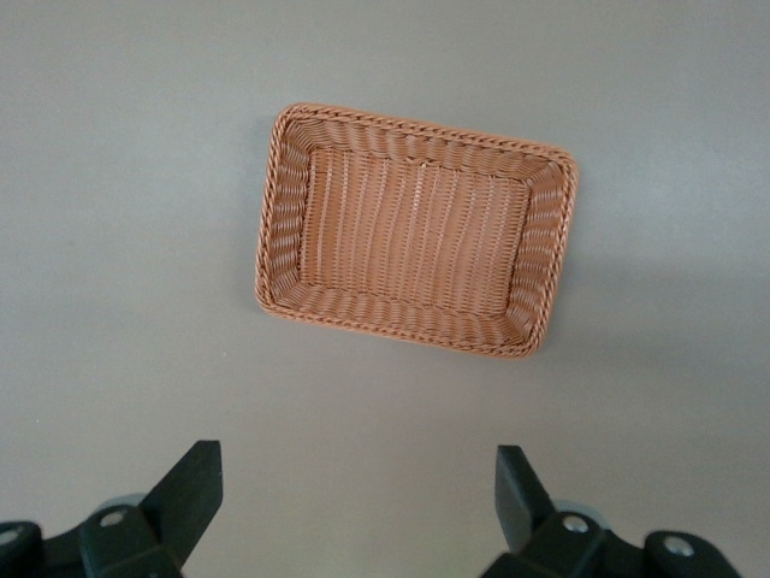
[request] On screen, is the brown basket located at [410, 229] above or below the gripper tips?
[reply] The brown basket located at [410, 229] appears above the gripper tips in the picture.
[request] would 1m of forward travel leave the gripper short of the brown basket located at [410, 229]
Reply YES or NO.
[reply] NO
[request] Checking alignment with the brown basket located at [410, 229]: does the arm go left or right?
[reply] From what I can see, right.
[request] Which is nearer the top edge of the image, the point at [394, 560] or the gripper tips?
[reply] The gripper tips are nearer the top of the image than the point at [394, 560].
